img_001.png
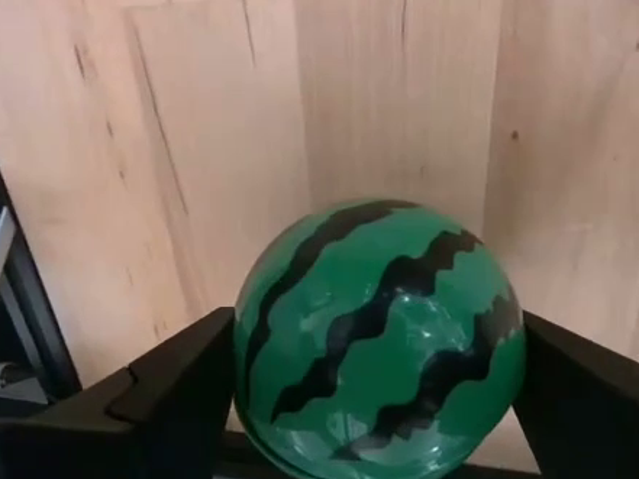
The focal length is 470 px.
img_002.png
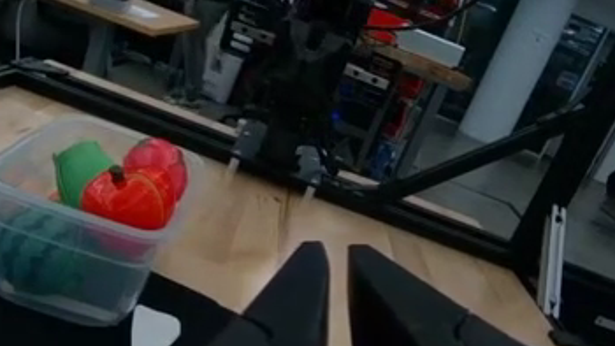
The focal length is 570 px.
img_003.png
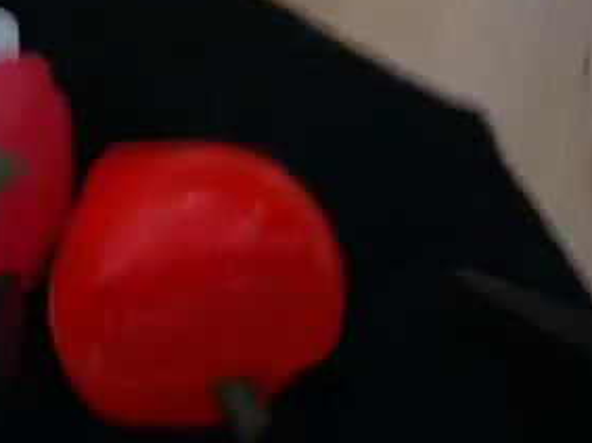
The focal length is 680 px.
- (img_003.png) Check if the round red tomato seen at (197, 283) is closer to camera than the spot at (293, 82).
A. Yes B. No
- A.
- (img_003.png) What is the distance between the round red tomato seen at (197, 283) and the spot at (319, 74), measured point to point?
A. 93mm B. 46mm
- A.
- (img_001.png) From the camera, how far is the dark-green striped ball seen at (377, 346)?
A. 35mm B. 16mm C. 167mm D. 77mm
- D.
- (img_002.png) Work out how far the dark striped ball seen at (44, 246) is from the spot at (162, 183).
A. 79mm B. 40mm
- A.
